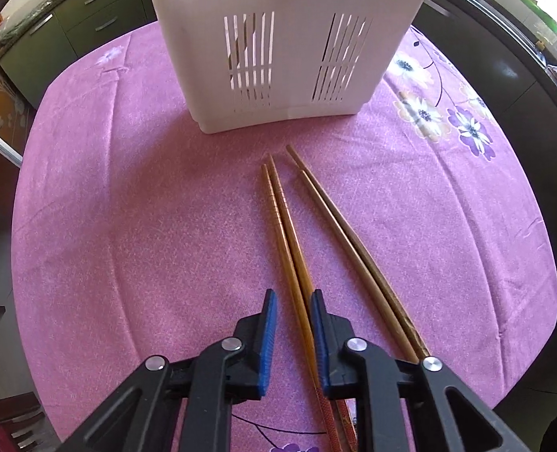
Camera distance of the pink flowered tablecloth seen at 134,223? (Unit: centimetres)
About 15.1 centimeters.
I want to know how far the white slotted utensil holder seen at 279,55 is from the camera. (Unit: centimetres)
About 11.3 centimeters.
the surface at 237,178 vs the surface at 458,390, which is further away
The surface at 237,178.
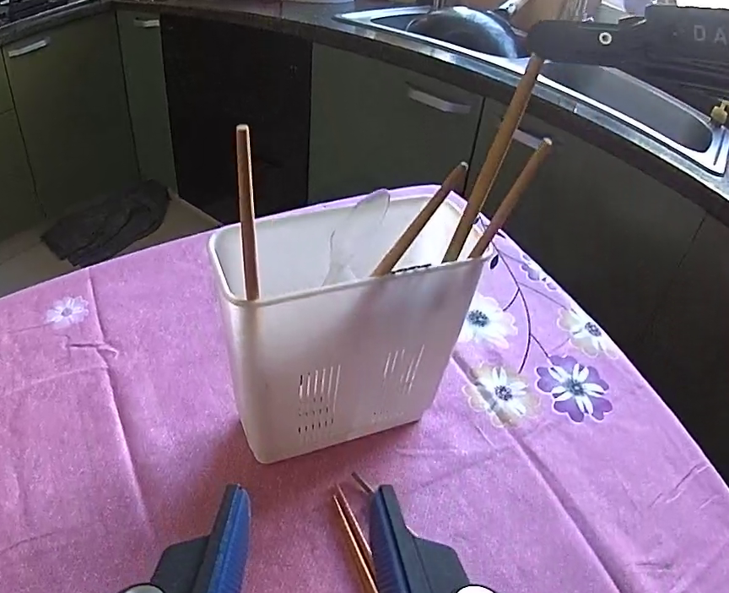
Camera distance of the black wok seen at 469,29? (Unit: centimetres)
About 97.5 centimeters.
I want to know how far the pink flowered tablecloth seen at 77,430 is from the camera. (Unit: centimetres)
About 33.6 centimeters.
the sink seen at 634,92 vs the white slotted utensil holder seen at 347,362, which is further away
The sink.
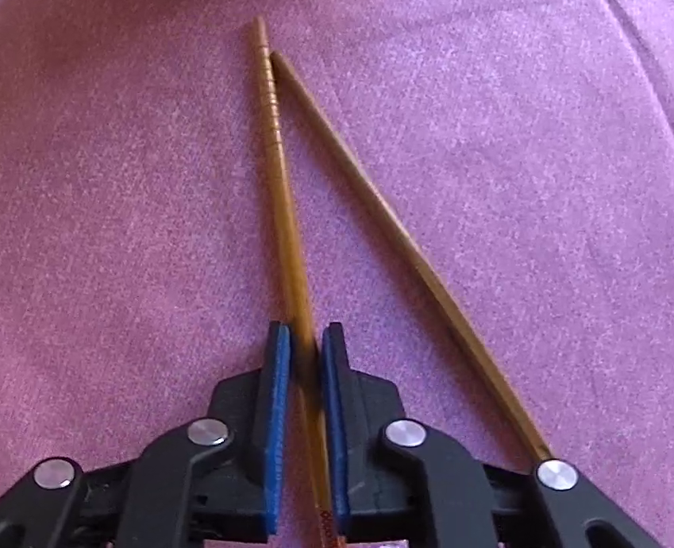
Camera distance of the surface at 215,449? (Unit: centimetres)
About 7.7 centimeters.
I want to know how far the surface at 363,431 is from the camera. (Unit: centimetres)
About 8.5 centimeters.
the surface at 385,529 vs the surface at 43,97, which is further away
The surface at 43,97.
